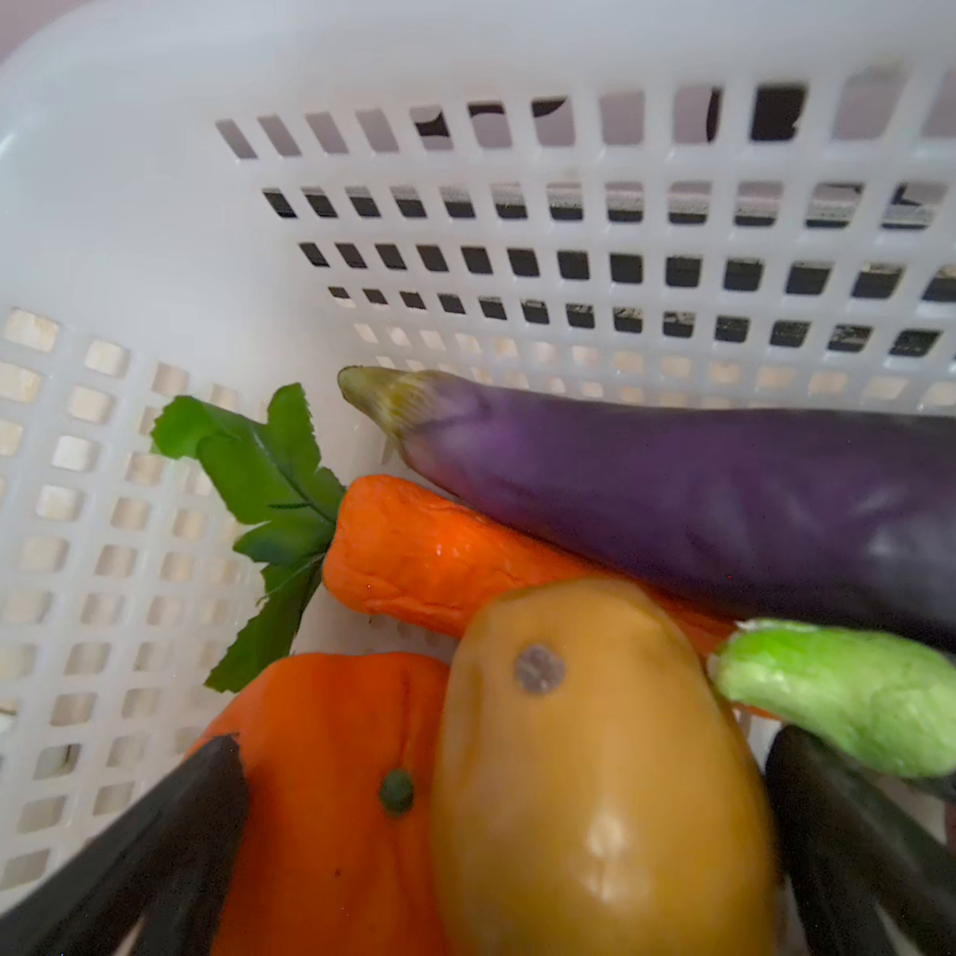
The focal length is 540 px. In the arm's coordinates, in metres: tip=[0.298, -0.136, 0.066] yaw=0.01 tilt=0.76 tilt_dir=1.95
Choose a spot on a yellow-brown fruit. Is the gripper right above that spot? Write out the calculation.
Yellow-brown fruit: at (600, 785)
Going straight down, the gripper lands at: (499, 760)
Error right in the image ~ 0.020 m
Error up in the image ~ 0.003 m
Image right, in the arm's axes = (cos(yaw), sin(yaw)) = (cos(0.01), sin(0.01)) = (1.000, 0.010)
Image up, in the arm's axes = (-sin(yaw), cos(yaw)) = (-0.010, 1.000)
Move = error right * image right + error up * image up = 0.020 * (1.000, 0.010) + 0.003 * (-0.010, 1.000) = (0.020, 0.003) m
New position = tip + move = (0.298, -0.136) + (0.020, 0.003) = (0.318, -0.133) m
Length of the move = sqrt(0.020**2 + 0.003**2) = 0.02022 m
Lined up (within 0.02 m)? 0.02022 >= 0.02, so no
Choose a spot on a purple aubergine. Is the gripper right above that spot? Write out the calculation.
Purple aubergine: at (839, 530)
Going straight down, the gripper lands at: (499, 760)
Error right in the image ~ 0.059 m
Error up in the image ~ 0.036 m
Image right, in the arm's axes = (cos(yaw), sin(yaw)) = (cos(0.01), sin(0.01)) = (1.000, 0.010)
Image up, in the arm's axes = (-sin(yaw), cos(yaw)) = (-0.010, 1.000)
Move = error right * image right + error up * image up = 0.059 * (1.000, 0.010) + 0.036 * (-0.010, 1.000) = (0.059, 0.037) m
New position = tip + move = (0.298, -0.136) + (0.059, 0.037) = (0.357, -0.099) m
Length of the move = sqrt(0.059**2 + 0.037**2) = 0.070 m
Lined up (within 0.02 m)? 0.070 >= 0.02, so no
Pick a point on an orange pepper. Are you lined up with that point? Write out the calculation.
Orange pepper: at (332, 785)
Going straight down, the gripper lands at: (499, 760)
Error right in the image ~ -0.026 m
Error up in the image ~ -0.003 m
Image right, in the arm's axes = (cos(yaw), sin(yaw)) = (cos(0.01), sin(0.01)) = (1.000, 0.010)
Image up, in the arm's axes = (-sin(yaw), cos(yaw)) = (-0.010, 1.000)
Move = error right * image right + error up * image up = -0.026 * (1.000, 0.010) + (-0.003) * (-0.010, 1.000) = (-0.026, -0.003) m
New position = tip + move = (0.298, -0.136) + (-0.026, -0.003) = (0.272, -0.139) m
Length of the move = sqrt((-0.026)**2 + (-0.003)**2) = 0.026 m
Lined up (within 0.02 m)? 0.026 >= 0.02, so no
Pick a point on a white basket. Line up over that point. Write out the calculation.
White basket: at (94, 249)
Going straight down, the gripper lands at: (499, 760)
Error right in the image ~ -0.084 m
Error up in the image ~ 0.095 m
Image right, in the arm's axes = (cos(yaw), sin(yaw)) = (cos(0.01), sin(0.01)) = (1.000, 0.010)
Image up, in the arm's axes = (-sin(yaw), cos(yaw)) = (-0.010, 1.000)
Move = error right * image right + error up * image up = -0.084 * (1.000, 0.010) + 0.095 * (-0.010, 1.000) = (-0.085, 0.094) m
New position = tip + move = (0.298, -0.136) + (-0.085, 0.094) = (0.213, -0.042) m
Length of the move = sqrt((-0.085)**2 + 0.094**2) = 0.127 m
Lined up before moving (within 0.02 m)? 0.127 >= 0.02, so no
